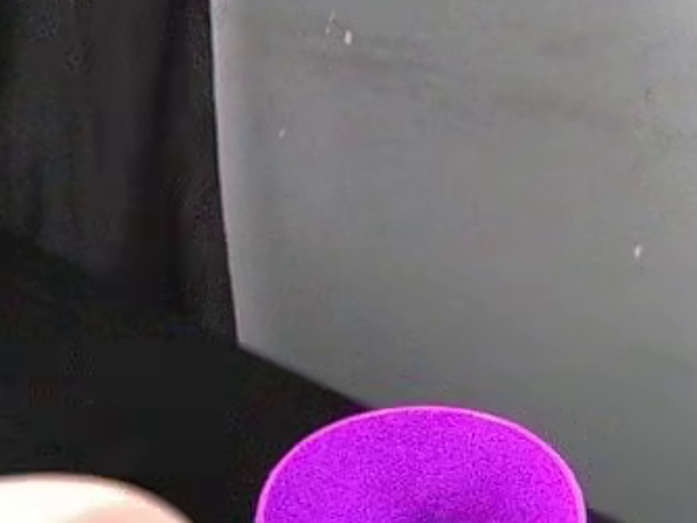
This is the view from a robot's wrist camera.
More than 2 m between the camera and point (623, 240)? Return a boolean.
Answer:
false
From where this photo was taken, how far away is point (234, 215) in meters? Round it. Just the number.
Answer:
1.00
Give me the depth of point (689, 188). (Unit: meters) Round it. Just the number.
Answer:
0.65
How far are point (623, 240) and point (184, 142) from each other in meters? Round it. Just the number.
Answer:
0.46
Give the 3D distance separating point (234, 215) and point (190, 88). (Unit: meters) Round it. Just the number.
Answer:
0.20
Which one is closer to the lens, point (190, 88) or point (673, 17), in this image?
Answer:
point (673, 17)
Work out whether point (184, 142) or point (92, 469) is the more distant one.
Answer:
point (184, 142)
What's the as-the-crow-flies distance from point (673, 17) to point (92, 469) in meters? Round it. Just the number.
Answer:
0.52
